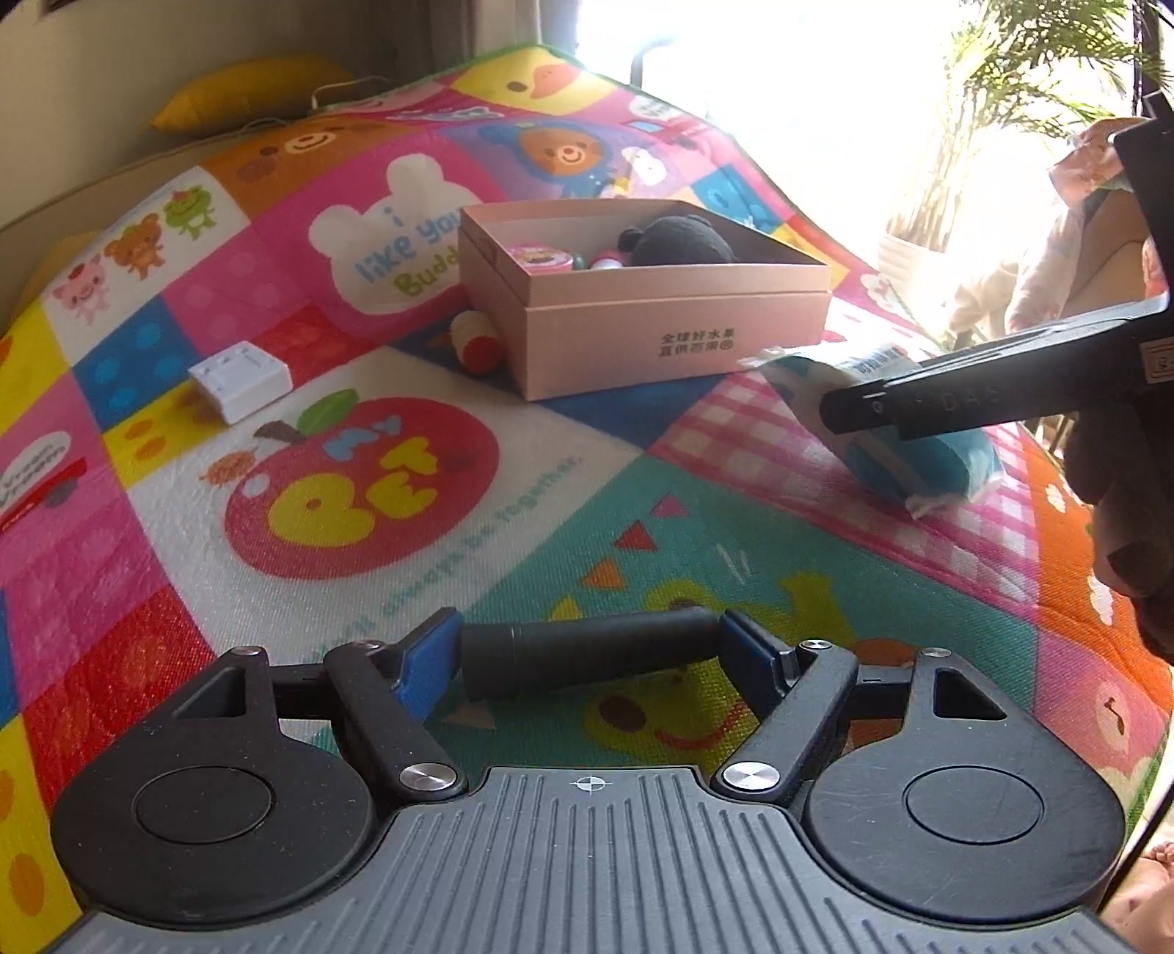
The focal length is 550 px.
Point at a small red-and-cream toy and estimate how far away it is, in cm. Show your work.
Location: (478, 342)
Edges: (454, 351), (497, 334)
Size in pixels = √((497 − 454)² + (351 − 334)²) = 46 px
True size ≈ 2.6 cm
Distance = focal length × true size / size in pixels = 550 × 2.6 / 46 = 31.1 cm
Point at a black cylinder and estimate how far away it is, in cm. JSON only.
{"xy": [588, 654], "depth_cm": 13.6}
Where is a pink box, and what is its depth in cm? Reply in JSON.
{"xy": [661, 338], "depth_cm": 28.5}
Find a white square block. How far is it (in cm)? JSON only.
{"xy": [239, 379], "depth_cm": 27.3}
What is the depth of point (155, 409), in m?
0.280
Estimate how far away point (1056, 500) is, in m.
0.236
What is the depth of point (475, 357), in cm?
29.9
